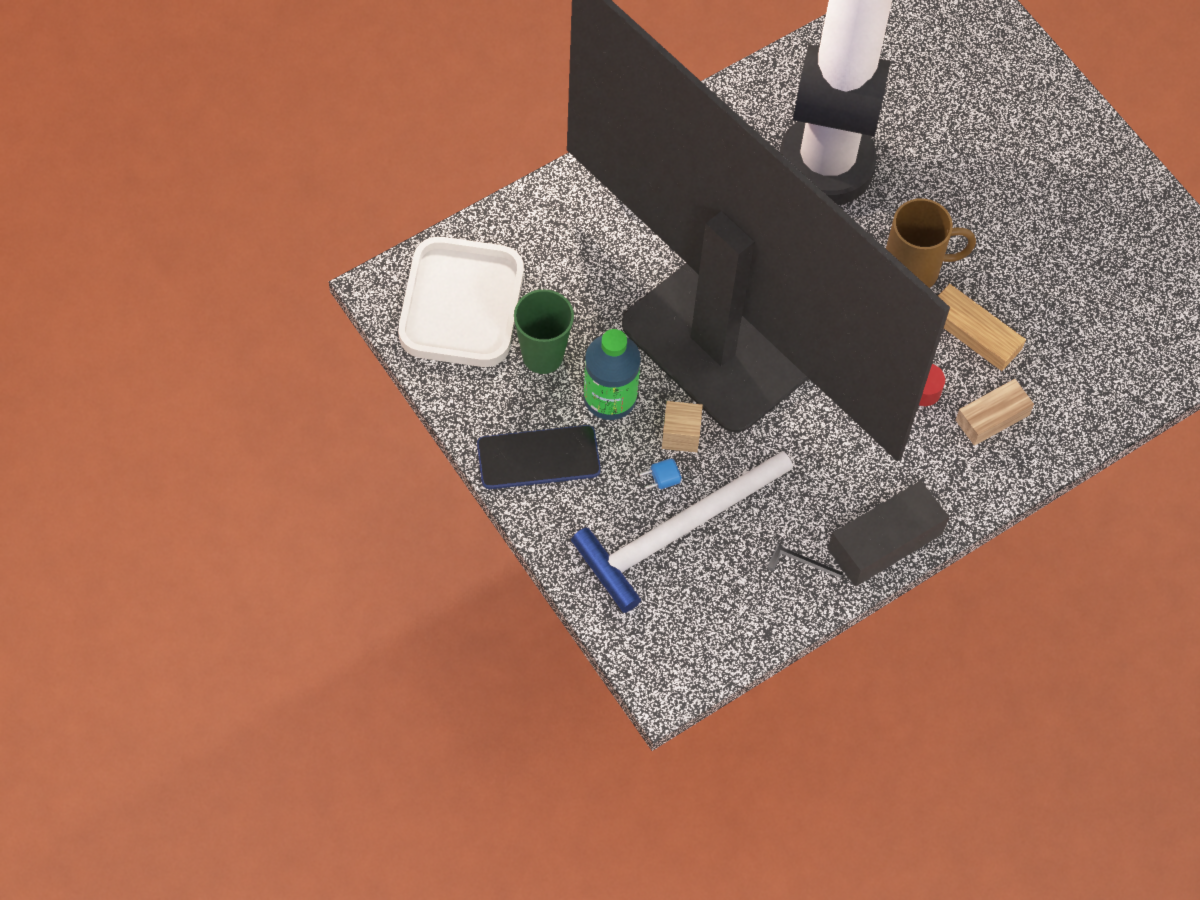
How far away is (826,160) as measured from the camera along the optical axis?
3106mm

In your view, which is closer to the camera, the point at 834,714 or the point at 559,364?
the point at 559,364

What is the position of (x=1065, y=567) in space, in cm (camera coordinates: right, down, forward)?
(72.5, 18.3, 381.5)

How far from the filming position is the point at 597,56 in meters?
2.822

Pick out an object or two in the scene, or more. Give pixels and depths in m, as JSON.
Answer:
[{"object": "block", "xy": [888, 533], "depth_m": 2.900}, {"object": "cube", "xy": [682, 426], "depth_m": 2.961}]

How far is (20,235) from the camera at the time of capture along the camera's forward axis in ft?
13.194

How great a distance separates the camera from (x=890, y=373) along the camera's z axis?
2.748m

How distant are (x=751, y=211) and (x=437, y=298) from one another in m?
0.494

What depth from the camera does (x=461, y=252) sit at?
3106 mm

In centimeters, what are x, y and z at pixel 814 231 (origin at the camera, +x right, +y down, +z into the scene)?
(23.4, -23.8, 267.5)

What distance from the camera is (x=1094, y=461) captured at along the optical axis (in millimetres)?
3006

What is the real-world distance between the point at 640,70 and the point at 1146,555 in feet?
4.808

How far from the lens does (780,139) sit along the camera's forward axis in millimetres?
3201

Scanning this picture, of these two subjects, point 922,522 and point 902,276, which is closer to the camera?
point 902,276

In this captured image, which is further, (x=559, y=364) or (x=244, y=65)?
(x=244, y=65)

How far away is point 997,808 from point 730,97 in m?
1.155

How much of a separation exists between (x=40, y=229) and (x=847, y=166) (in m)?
1.527

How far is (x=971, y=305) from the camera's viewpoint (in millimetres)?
3068
